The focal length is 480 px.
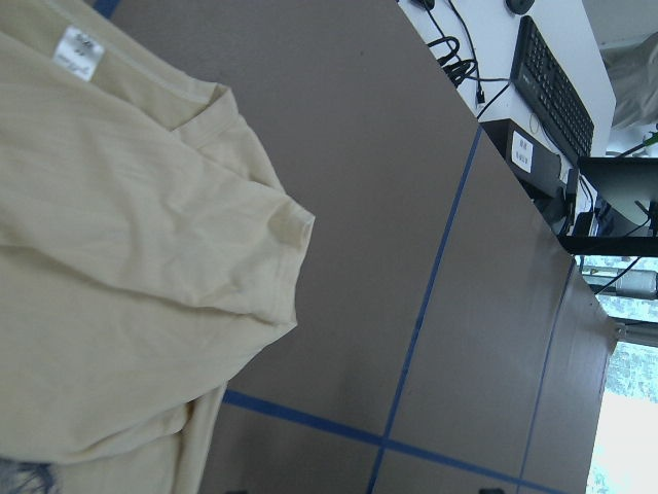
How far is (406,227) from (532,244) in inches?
13.36

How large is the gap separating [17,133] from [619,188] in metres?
0.914

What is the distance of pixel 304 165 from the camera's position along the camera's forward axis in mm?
397

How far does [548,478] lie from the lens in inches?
34.02

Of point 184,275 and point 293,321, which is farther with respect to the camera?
point 293,321

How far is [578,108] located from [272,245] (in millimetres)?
1027

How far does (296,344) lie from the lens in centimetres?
40.0

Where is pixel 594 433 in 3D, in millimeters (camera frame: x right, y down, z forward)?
(593, 412, 1066)

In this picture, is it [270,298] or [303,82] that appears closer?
[270,298]

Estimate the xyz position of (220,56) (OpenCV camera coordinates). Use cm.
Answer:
(-7.6, -13.5, 33.2)

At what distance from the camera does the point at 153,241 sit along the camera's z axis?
0.304 meters

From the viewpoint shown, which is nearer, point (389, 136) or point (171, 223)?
point (171, 223)

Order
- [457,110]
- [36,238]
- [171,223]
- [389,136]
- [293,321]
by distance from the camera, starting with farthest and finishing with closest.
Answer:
1. [457,110]
2. [389,136]
3. [293,321]
4. [171,223]
5. [36,238]

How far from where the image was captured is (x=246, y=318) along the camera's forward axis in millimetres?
352

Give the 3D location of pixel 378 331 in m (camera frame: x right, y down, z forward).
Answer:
(0.049, 0.082, 0.478)

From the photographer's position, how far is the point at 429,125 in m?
0.523

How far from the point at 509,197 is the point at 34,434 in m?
0.617

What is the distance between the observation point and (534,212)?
29.42 inches

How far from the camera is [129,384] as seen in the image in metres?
0.295

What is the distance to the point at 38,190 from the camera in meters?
0.255

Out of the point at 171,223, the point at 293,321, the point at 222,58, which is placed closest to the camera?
the point at 171,223

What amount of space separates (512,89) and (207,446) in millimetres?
836

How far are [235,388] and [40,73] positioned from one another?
23.9 centimetres
